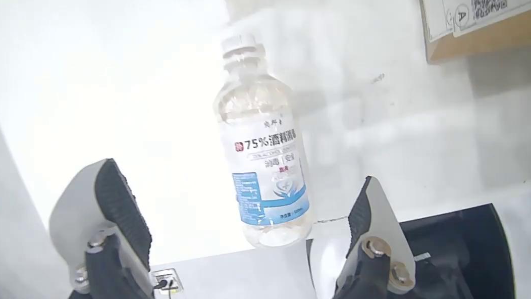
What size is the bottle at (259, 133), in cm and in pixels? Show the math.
Physical size ≈ 17.3 cm
Edge pixels: (236, 35), (287, 244)
Size in the image = √((287 - 236)² + (244 - 35)²) = 215 px
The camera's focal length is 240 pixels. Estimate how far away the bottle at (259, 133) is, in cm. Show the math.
Distance = focal length × physical size / size in the image = 240 × 17.3 / 215 = 19.3 cm
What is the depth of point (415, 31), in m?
0.204
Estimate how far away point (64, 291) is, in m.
1.117
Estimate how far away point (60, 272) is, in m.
1.089
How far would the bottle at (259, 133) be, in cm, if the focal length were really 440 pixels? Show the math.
Distance = focal length × physical size / size in the image = 440 × 17.3 / 215 = 35.4 cm
